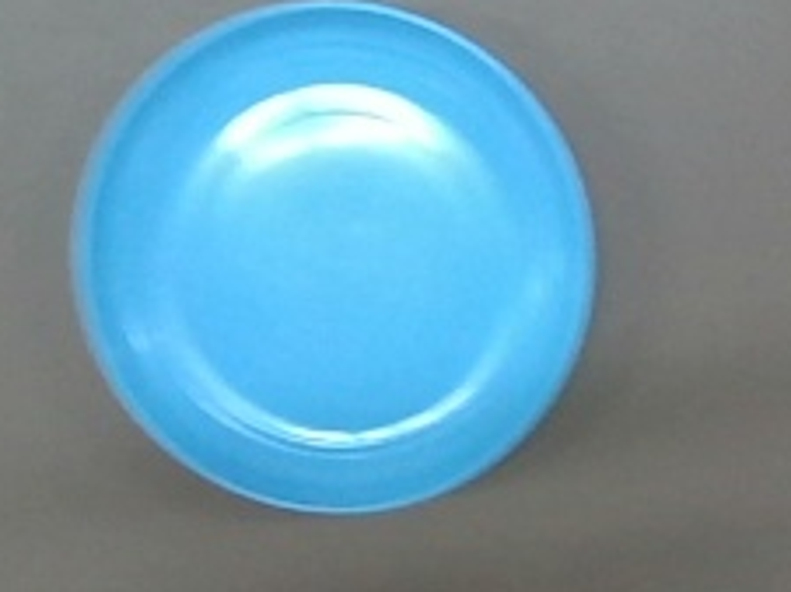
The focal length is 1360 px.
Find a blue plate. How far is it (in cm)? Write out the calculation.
Pixel: (334, 243)
Edges: (75, 255), (593, 255)
Span in the image = 593 - 75 = 518 px
Physical span ≈ 19.9 cm
Distance = focal length * physical span / span in the image = 1360 * 19.9 / 518 = 52.2 cm
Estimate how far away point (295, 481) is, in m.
0.54
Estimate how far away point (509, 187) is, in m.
0.53
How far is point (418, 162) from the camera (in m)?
0.53
